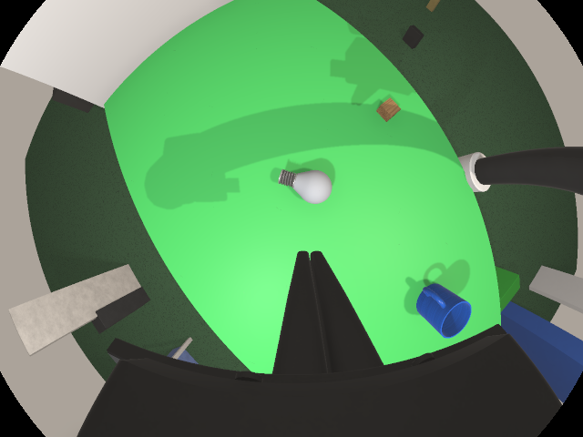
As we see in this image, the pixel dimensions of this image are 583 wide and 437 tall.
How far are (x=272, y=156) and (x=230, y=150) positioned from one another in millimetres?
83

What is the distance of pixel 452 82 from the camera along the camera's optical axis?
3.695 feet

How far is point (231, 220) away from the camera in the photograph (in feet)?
1.192

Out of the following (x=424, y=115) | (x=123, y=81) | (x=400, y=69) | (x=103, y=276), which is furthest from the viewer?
(x=400, y=69)

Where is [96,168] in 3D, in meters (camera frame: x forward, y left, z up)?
(1.362, 1.987, 0.505)

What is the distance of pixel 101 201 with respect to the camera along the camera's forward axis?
137.8 centimetres

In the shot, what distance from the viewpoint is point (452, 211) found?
33.8 centimetres

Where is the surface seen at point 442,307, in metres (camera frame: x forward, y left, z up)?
(0.268, -0.266, -0.156)

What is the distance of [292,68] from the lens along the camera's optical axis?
0.336 metres

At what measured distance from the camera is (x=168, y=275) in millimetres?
1371

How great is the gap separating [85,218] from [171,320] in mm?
1492

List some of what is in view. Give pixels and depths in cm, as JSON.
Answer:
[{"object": "mug", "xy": [442, 310], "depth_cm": 26.8}, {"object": "block", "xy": [388, 109], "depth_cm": 30.4}, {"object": "bulb", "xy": [308, 185], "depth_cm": 30.0}]

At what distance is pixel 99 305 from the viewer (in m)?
0.903

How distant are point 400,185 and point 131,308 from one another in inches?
72.71

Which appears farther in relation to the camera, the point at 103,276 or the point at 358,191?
the point at 103,276

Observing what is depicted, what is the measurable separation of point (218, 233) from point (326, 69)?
39.0 cm

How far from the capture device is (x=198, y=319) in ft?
4.539

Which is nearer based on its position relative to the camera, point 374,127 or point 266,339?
point 374,127
